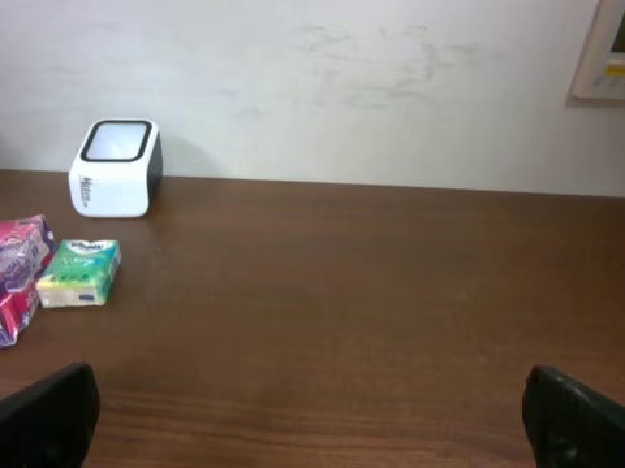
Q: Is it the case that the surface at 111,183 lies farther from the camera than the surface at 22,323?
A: Yes
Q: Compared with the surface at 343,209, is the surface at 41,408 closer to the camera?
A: Yes
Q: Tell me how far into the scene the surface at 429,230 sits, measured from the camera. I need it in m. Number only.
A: 0.525
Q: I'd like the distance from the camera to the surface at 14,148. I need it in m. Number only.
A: 0.620
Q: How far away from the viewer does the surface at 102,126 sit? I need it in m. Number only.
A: 0.543
